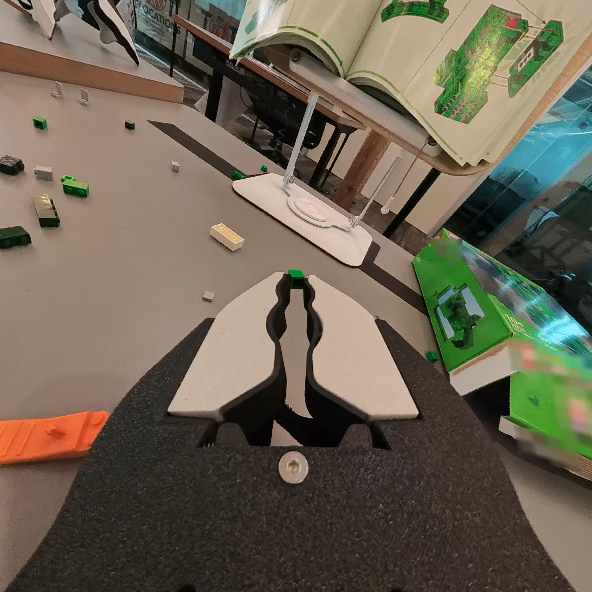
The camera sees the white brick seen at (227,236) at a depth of 257 mm.
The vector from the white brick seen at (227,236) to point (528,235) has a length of 3442 mm.
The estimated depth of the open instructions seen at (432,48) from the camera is 249 mm.
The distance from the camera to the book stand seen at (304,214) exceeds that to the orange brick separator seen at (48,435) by 281 mm.
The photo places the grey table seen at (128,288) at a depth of 181 mm.
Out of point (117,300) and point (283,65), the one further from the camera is point (283,65).
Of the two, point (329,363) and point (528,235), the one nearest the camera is point (329,363).
